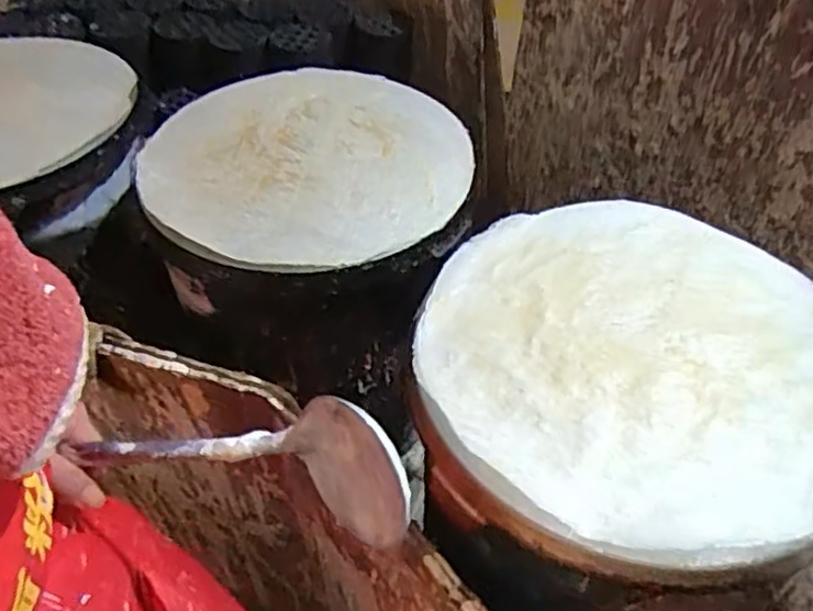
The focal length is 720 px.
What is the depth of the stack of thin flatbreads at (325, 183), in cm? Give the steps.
Endpoints: (139, 201), (472, 141)
Physical size ≈ 39.1 cm
Size in the image = √((472 − 139)² + (201 − 141)²) = 338 px
Depth = focal length × physical size ÷ size in the image = 720 × 39.1 ÷ 338 = 83.3 cm
